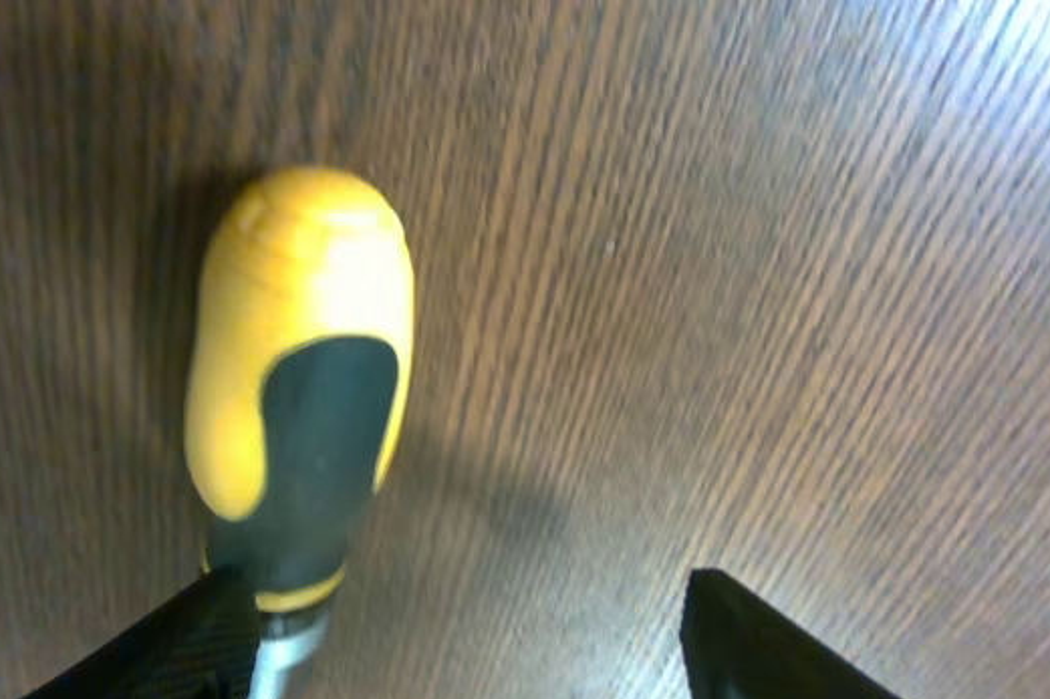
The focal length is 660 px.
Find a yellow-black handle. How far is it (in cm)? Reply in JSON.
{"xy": [301, 359], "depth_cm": 8.5}
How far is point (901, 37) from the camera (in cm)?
8.4
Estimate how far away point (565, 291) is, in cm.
10.3
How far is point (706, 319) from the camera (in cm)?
10.3
